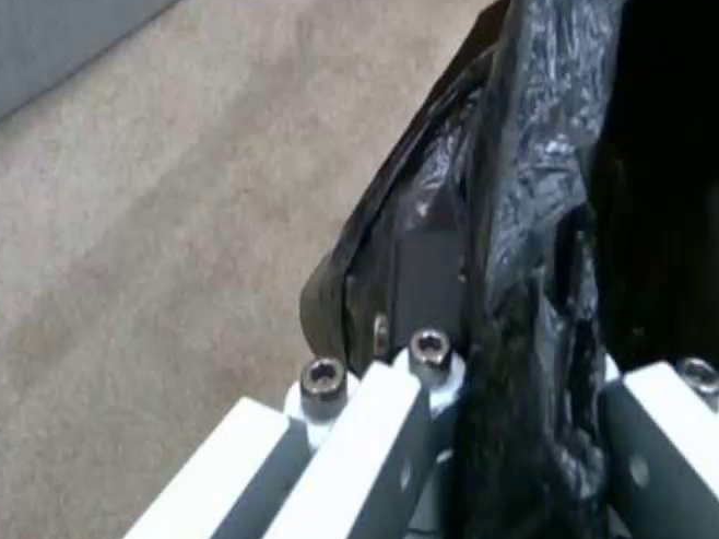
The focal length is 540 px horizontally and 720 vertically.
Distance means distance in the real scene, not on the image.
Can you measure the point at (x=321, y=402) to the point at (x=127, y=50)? Close to 617 mm.
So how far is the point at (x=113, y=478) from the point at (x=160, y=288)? Roughly 128 mm.
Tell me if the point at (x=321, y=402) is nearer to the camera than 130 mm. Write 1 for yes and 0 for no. 1
